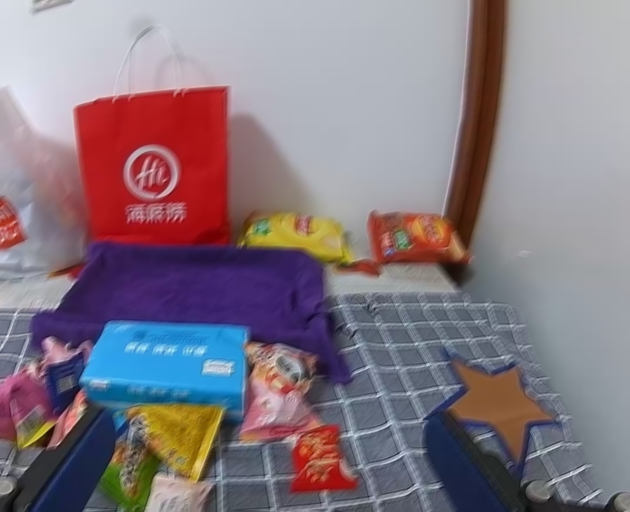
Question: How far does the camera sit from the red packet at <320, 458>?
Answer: around 26.7 cm

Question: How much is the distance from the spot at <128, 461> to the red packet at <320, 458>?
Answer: around 16.1 cm

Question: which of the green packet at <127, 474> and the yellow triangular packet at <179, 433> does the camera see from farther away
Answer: the yellow triangular packet

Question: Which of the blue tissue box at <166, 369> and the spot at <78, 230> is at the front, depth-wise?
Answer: the blue tissue box at <166, 369>

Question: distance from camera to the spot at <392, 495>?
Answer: around 25.4 cm

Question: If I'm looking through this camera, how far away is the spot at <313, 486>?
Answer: around 25.4 cm

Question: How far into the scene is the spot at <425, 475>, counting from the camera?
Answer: around 27.2 cm

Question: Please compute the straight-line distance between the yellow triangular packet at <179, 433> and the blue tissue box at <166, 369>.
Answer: around 6.0 cm

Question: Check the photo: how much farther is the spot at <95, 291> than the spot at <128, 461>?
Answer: around 21.5 cm

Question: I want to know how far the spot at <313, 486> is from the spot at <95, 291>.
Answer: around 39.1 cm

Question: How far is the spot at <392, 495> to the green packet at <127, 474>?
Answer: around 22.2 cm

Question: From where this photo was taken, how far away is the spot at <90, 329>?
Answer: around 34.7 cm

